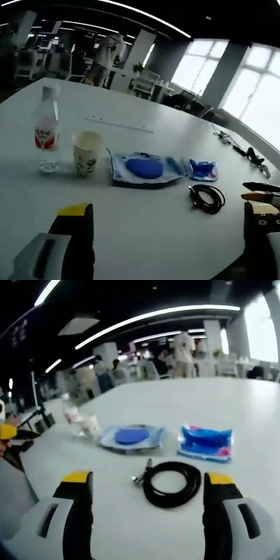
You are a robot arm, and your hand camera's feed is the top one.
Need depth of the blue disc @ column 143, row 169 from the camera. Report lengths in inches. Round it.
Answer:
14 inches
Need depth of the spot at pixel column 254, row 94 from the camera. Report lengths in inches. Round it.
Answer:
71 inches
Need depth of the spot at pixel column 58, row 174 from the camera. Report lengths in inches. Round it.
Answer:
11 inches
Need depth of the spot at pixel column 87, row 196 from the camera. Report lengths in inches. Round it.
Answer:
10 inches
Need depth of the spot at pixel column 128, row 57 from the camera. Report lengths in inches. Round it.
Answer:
187 inches
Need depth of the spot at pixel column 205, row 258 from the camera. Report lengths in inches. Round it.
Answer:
7 inches
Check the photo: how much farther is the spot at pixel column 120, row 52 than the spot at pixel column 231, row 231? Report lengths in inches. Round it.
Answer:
81 inches
